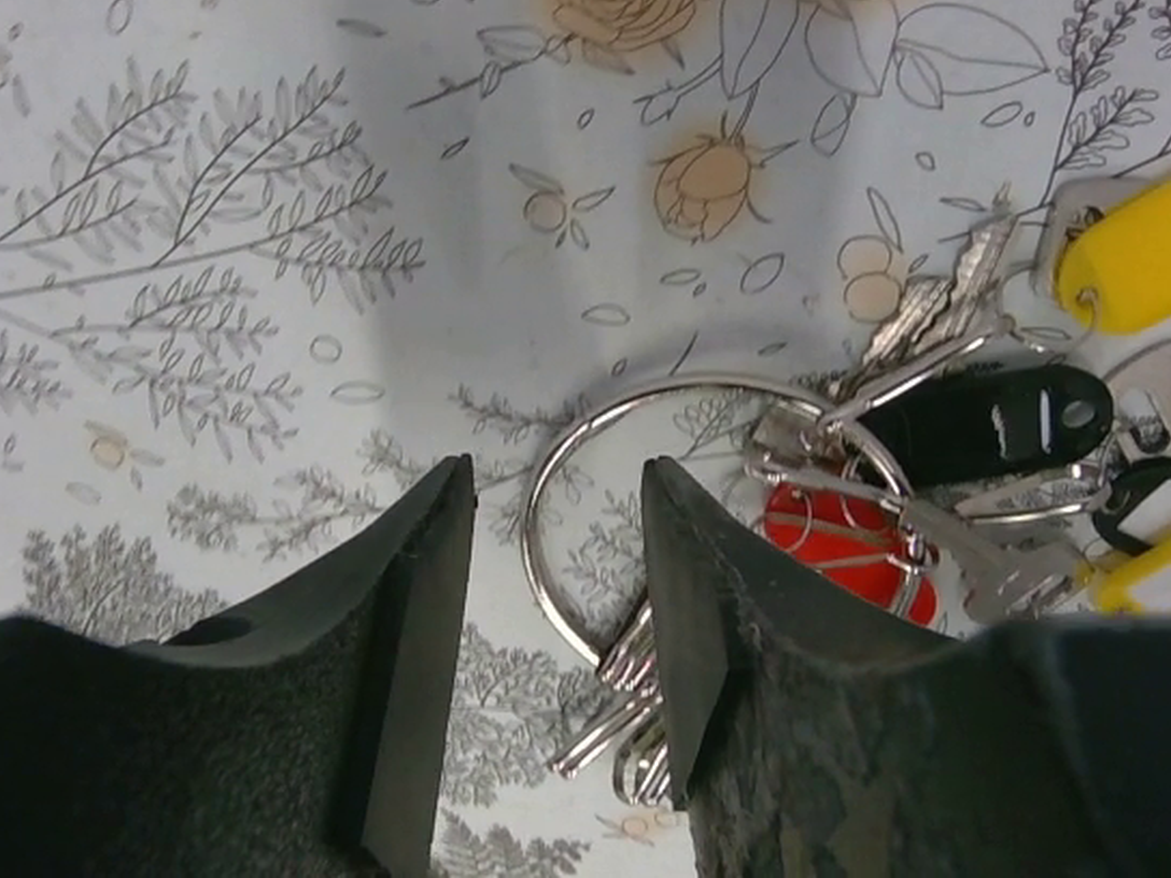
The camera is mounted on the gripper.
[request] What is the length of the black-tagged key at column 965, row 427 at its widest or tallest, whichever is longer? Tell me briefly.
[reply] Estimated 4.2 cm.
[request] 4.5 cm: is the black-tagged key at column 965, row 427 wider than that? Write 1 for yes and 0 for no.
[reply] 0
